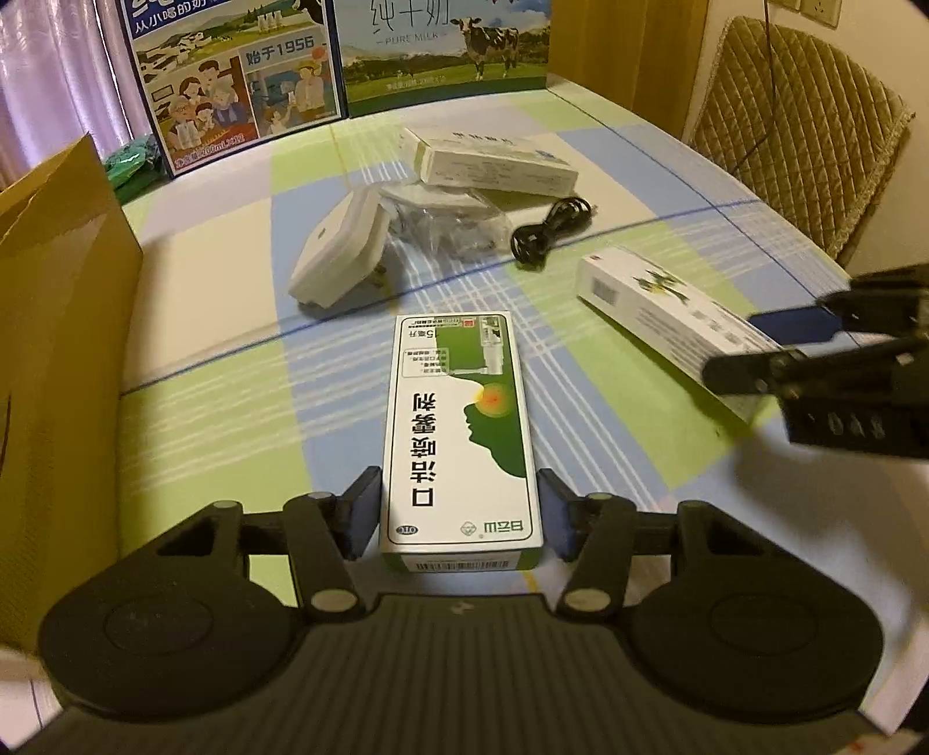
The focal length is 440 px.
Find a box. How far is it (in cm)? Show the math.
Location: (462, 430)
Edge pixels: (384, 444), (530, 440)
Apparent size = sqrt((530 - 384)^2 + (444 - 440)^2) = 146 px
True size: about 5.4 cm
Distance from the camera = focal length * true size / apparent size = 440 * 5.4 / 146 = 16.3 cm
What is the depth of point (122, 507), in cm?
17.0
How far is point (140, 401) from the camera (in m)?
0.21
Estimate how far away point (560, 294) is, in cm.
25.6
